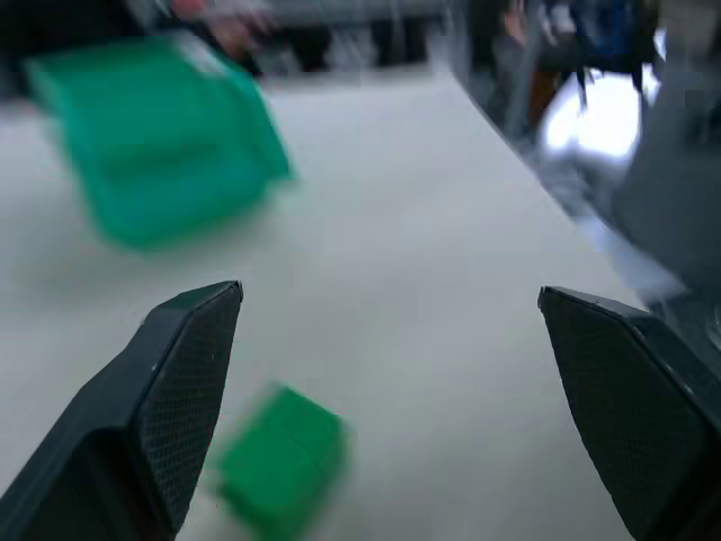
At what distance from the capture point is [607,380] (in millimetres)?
75

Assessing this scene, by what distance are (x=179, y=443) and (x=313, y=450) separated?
75mm

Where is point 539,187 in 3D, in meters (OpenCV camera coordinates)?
(0.128, -0.061, 0.317)

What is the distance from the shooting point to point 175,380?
6.5cm

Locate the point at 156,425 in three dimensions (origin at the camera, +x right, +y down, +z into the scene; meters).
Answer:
(-0.028, 0.021, 0.060)

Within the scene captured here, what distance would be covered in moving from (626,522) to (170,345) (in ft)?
0.25

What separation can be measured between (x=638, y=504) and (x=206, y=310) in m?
0.08

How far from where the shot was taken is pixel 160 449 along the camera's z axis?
0.201 feet

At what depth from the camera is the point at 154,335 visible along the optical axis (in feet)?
0.23

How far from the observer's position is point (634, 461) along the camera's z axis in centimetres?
6.8

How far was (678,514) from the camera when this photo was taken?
0.06 m

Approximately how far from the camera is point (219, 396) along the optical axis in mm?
84

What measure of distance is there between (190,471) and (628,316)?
0.251ft

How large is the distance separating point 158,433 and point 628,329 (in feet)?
0.24

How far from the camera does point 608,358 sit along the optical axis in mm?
75

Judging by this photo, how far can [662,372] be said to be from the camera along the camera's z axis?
0.06 metres

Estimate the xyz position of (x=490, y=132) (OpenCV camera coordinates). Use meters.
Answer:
(0.114, -0.122, 0.387)
